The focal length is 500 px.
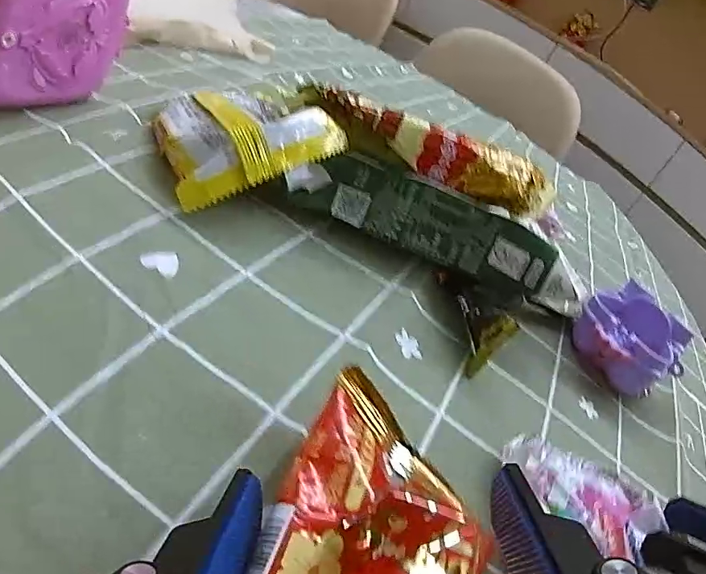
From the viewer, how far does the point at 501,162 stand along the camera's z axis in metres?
0.231

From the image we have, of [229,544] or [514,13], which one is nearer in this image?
[229,544]

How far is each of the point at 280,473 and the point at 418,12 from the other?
1420mm

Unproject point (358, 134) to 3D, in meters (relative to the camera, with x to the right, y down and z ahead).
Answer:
(0.002, -0.073, 0.228)

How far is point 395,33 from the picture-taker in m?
1.291

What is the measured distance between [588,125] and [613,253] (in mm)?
885

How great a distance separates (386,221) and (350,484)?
148 millimetres

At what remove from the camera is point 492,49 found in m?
0.998

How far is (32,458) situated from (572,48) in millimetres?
1397

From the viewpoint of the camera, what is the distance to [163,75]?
0.319 meters

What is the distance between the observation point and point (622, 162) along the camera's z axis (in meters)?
1.161

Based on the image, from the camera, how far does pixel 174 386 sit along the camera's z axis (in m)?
0.143

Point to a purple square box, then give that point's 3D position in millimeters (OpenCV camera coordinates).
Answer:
(53,32), at (-156, -140, 200)

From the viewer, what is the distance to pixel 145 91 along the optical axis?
0.941 feet

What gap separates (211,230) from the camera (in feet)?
0.681

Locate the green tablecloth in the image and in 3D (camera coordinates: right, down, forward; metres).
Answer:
(1, 346), at (-0.109, 0.014, 0.125)

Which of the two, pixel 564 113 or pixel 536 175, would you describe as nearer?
pixel 536 175

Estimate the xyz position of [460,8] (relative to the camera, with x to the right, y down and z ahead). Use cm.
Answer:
(28.6, -79.1, 120.6)

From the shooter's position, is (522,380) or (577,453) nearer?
(577,453)
